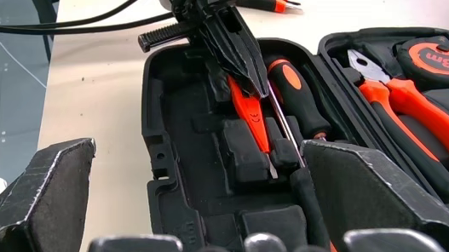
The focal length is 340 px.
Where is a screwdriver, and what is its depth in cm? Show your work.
Position in the image: (295, 94)
Edges: (285, 108), (311, 93)
Span in pixels = √((311 - 285)² + (108 - 93)²) = 30 px
Actual span ≈ 2.3 cm
Depth = focal length × actual span / span in pixels = 340 × 2.3 / 30 = 26.1 cm
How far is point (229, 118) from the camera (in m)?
0.259
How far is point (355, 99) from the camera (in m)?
0.243
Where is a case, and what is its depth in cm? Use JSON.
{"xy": [215, 196], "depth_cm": 21.2}
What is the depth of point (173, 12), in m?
0.259
